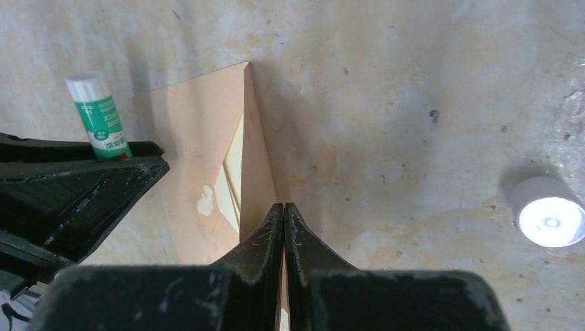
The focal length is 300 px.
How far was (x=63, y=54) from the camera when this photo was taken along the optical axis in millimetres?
251

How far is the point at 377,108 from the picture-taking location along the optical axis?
137mm

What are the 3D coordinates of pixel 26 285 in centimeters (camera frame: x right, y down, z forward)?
(-14.6, 6.5, 16.1)

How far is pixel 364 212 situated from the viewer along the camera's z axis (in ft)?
0.512

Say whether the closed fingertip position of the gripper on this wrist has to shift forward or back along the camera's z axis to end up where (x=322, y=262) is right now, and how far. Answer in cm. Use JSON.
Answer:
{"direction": "back", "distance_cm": 7.1}

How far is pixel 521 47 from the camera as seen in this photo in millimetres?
106

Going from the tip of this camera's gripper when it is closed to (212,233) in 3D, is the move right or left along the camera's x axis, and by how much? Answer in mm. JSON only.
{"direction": "left", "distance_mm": 55}

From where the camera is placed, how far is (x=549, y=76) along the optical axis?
10.5 cm

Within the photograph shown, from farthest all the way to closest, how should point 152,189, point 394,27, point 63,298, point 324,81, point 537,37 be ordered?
point 152,189, point 324,81, point 394,27, point 537,37, point 63,298

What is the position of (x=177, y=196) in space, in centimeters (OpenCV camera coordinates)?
(-8.8, 2.2, 22.8)

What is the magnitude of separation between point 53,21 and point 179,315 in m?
0.316

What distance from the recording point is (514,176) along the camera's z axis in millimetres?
118

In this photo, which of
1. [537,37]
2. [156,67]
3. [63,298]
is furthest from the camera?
[156,67]

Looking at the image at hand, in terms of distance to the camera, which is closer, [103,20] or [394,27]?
[394,27]

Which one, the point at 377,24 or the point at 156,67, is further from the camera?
the point at 156,67

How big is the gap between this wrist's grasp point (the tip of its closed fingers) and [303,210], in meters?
0.028

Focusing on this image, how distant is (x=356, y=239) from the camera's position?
0.535ft

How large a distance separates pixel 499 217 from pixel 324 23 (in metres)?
0.115

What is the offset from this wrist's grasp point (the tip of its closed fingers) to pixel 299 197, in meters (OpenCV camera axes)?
(0.008, -0.003, 0.025)

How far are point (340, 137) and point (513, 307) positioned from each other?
111 mm

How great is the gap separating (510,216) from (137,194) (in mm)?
206

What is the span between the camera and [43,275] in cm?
16.8

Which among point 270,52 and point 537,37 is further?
point 270,52

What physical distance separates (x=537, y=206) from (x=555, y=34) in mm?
59

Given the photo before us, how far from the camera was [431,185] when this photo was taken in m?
0.135

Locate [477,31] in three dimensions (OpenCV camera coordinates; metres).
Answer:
(0.069, -0.051, 0.111)

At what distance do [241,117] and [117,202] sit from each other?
0.325 feet
